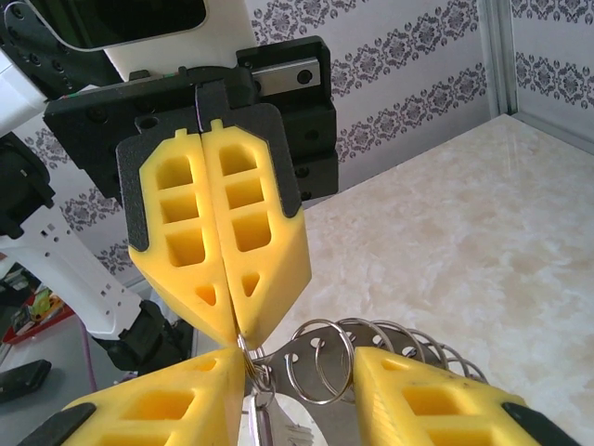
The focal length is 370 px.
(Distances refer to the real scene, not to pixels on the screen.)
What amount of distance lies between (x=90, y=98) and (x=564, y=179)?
63.9 centimetres

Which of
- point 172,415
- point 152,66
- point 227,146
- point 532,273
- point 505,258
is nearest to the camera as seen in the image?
point 172,415

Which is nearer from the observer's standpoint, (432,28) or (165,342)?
(165,342)

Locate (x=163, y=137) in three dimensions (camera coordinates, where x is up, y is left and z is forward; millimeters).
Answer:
(28, 43, 116)

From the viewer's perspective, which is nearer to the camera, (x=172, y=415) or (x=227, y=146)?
(x=172, y=415)

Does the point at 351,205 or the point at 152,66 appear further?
the point at 351,205

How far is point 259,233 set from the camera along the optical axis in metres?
0.111

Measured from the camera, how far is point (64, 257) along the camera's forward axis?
414 millimetres

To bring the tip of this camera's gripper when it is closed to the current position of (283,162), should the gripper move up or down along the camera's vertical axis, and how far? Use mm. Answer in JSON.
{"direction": "up", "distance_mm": 55}

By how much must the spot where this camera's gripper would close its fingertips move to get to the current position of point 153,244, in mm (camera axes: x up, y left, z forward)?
(30, 41, 10)

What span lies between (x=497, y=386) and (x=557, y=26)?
1.834 ft

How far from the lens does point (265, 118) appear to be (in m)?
0.117

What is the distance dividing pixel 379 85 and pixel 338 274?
1.275 ft

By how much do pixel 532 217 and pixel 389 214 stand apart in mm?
222

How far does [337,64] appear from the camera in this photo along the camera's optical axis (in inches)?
27.00

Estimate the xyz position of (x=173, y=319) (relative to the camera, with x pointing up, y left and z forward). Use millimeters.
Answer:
(-178, 240, 704)

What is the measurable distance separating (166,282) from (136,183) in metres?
0.033

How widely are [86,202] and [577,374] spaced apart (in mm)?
840

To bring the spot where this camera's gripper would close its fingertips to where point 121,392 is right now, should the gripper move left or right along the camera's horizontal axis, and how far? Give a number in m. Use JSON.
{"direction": "left", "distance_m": 0.034}

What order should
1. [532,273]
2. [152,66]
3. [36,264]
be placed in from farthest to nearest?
[532,273]
[36,264]
[152,66]

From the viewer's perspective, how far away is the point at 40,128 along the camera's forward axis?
0.661 m

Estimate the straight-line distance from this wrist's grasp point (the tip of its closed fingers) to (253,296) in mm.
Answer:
21

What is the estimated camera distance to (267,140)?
0.374ft

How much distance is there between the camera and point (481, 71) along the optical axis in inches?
29.03

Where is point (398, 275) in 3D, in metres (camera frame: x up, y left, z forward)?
(-0.073, -0.152, 0.549)

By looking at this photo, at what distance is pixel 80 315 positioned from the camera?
0.460 metres

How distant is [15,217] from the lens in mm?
364
